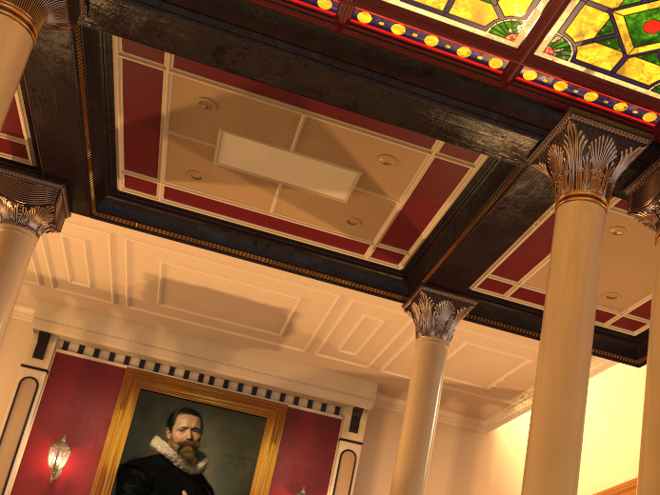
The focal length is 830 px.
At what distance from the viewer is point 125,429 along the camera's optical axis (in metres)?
12.3

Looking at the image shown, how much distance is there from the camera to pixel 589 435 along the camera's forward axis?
46.7 ft

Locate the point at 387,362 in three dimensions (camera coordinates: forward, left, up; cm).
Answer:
(1220, -87, -170)

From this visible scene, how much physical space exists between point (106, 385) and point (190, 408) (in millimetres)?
1305

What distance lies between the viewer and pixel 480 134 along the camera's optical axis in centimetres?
635

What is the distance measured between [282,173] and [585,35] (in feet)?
10.5

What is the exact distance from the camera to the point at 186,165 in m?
8.18

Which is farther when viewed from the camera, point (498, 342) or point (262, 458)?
point (262, 458)

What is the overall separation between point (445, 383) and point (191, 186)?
578cm

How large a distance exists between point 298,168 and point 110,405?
6.31 m

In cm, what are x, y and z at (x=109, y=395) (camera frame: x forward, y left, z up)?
(1252, 330, -223)

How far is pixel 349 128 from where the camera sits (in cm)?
710

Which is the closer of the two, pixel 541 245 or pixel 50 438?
pixel 541 245

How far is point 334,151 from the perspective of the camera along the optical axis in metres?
7.49

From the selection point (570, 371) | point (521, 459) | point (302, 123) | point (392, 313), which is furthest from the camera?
point (521, 459)

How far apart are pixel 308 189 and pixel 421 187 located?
3.69 ft

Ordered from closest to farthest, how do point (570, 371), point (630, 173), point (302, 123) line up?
point (570, 371), point (630, 173), point (302, 123)

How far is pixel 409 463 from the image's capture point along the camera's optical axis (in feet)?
26.3

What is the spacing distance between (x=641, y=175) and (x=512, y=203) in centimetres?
112

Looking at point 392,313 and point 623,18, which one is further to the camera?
point 392,313

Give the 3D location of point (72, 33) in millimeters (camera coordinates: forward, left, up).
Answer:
(6333, 1825, 1474)

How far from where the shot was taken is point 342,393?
12929mm

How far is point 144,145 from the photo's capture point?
8.02 metres
